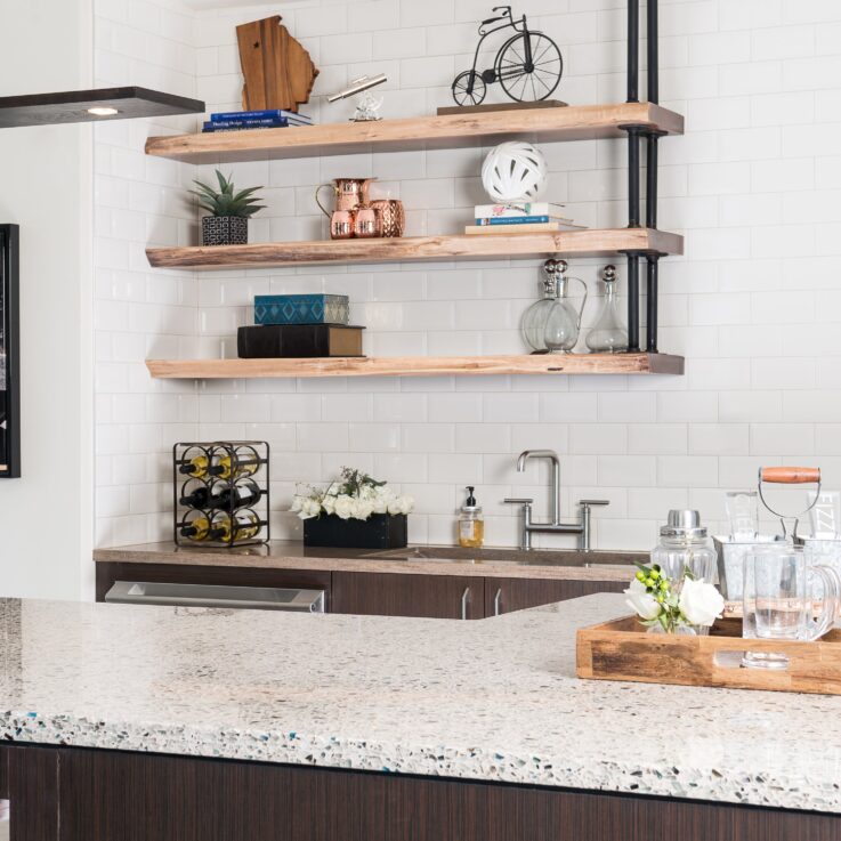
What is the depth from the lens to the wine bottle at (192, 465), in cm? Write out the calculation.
Edges: (178, 466), (208, 466)
Real span parallel to the image plane ≈ 11.0 cm
Span in pixels = 208 - 178 = 30 px
Focal length ≈ 1350 px
Depth = focal length · real span / span in pixels = 1350 · 11.0 / 30 = 495.0 cm
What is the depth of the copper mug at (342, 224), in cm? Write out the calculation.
Edges: (342, 210), (342, 239)
Real span parallel to the image plane ≈ 10.3 cm
Span in pixels = 239 - 210 = 29 px
Depth = focal length · real span / span in pixels = 1350 · 10.3 / 29 = 479.5 cm
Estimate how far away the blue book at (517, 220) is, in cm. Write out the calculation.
Edges: (474, 221), (550, 219)
Real span parallel to the image plane ≈ 25.4 cm
Span in pixels = √((550 - 474)² + (221 - 219)²) = 76 px
Depth = focal length · real span / span in pixels = 1350 · 25.4 / 76 = 451.2 cm
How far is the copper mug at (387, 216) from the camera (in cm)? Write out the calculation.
Edges: (387, 199), (387, 238)
Real span parallel to the image plane ≈ 14.0 cm
Span in pixels = 238 - 199 = 39 px
Depth = focal length · real span / span in pixels = 1350 · 14.0 / 39 = 484.6 cm
